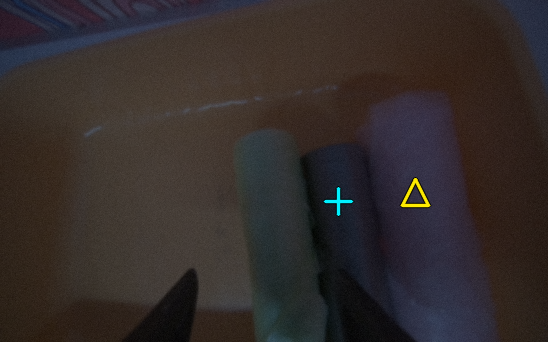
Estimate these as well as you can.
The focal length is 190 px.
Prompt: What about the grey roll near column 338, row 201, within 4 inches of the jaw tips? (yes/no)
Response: yes

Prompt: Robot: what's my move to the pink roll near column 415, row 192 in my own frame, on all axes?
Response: About 3.3 inches right, 1.1 inches up and 1.2 inches forward.

